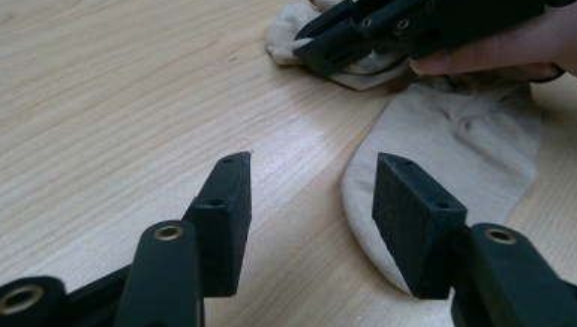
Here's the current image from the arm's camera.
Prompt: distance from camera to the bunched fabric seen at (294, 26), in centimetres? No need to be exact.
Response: 22

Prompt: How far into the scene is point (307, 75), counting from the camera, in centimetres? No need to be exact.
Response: 21

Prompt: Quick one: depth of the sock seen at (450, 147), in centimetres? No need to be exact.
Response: 19

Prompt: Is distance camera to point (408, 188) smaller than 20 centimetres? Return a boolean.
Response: True

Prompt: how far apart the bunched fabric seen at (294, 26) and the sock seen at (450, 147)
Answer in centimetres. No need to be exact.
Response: 12

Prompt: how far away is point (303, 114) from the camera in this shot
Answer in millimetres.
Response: 189

